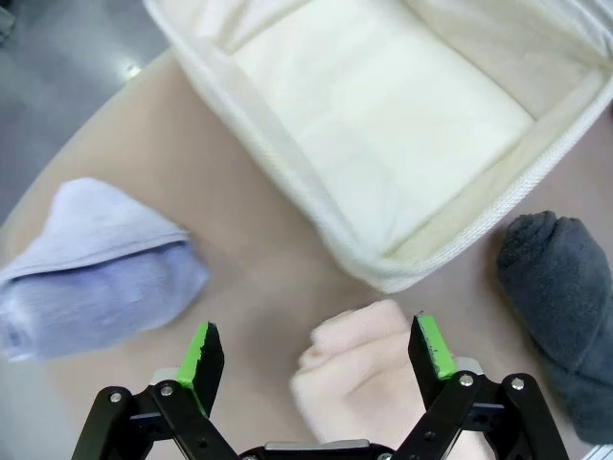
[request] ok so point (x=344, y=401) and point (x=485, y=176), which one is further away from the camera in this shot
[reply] point (x=485, y=176)
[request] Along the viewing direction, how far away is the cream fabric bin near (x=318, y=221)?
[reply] approx. 14.4 cm
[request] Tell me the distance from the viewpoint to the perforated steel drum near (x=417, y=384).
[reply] This photo doesn't show any perforated steel drum.
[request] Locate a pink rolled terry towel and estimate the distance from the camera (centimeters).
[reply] (x=368, y=374), 19.7 cm
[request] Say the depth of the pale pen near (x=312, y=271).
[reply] No pale pen in view, so I can't say.
